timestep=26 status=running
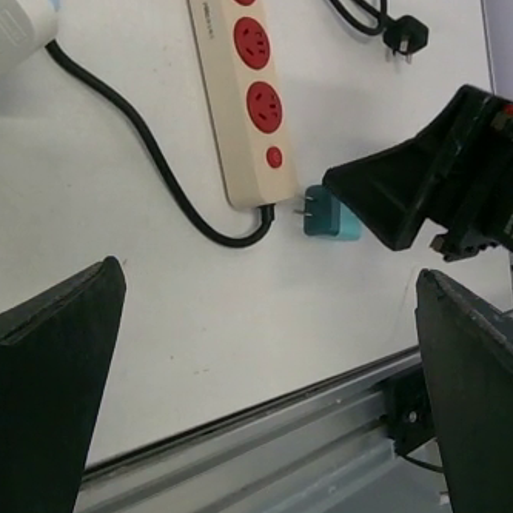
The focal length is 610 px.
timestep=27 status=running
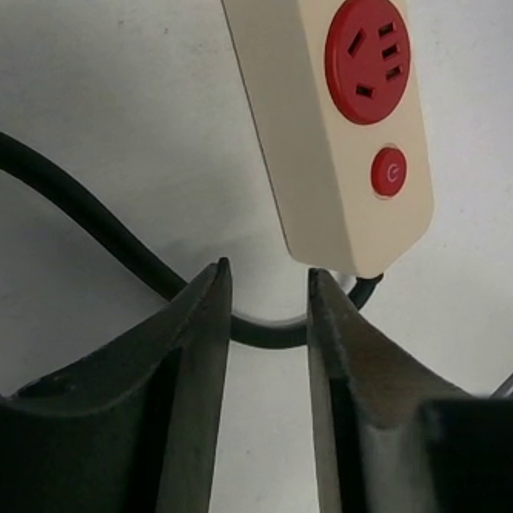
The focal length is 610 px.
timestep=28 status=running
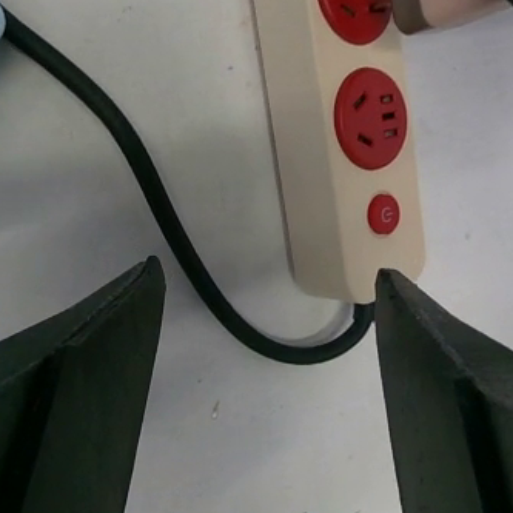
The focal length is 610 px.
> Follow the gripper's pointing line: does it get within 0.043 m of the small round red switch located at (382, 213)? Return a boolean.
false
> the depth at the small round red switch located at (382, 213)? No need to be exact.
0.22 m
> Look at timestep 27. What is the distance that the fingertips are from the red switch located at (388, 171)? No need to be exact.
0.06 m
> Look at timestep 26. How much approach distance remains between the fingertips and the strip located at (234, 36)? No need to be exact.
0.26 m
